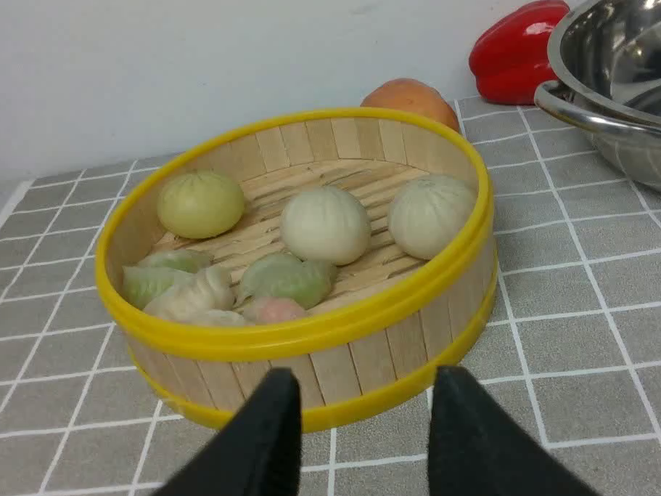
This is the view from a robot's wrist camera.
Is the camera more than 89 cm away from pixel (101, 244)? no
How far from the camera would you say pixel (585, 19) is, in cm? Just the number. 45.8
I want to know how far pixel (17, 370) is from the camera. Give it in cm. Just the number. 38.7
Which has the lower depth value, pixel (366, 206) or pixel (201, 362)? pixel (201, 362)
